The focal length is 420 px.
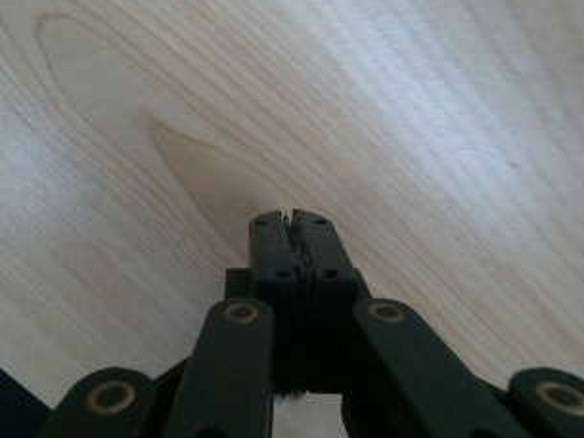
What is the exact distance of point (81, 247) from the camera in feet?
0.42

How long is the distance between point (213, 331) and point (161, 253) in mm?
71

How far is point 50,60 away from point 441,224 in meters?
0.13

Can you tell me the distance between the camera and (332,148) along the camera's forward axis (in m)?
0.13

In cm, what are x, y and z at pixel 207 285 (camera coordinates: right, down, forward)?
(-2.8, 2.2, 13.6)

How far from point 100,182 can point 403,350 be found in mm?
102

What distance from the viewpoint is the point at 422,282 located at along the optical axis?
140mm

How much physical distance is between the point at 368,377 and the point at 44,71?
0.389ft

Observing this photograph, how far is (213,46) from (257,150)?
3.2 centimetres

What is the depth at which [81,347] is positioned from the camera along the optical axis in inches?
5.48

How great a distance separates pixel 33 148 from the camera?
0.12 meters

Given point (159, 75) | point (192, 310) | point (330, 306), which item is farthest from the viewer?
point (192, 310)

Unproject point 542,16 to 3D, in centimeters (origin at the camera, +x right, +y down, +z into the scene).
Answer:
(6.8, -5.5, 12.0)

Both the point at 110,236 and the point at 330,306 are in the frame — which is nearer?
the point at 330,306

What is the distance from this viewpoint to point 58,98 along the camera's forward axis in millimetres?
117

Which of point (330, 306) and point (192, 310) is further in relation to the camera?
point (192, 310)

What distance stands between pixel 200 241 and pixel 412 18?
0.294 feet

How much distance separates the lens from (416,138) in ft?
0.42

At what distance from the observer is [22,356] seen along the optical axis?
13.9 cm

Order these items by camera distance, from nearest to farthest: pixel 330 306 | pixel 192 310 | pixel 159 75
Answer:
pixel 330 306 < pixel 159 75 < pixel 192 310

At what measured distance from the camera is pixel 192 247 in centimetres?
13.2

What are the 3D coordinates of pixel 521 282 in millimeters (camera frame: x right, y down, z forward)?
(74, 21, 142)

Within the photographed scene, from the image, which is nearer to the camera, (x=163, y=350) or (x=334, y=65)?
(x=334, y=65)
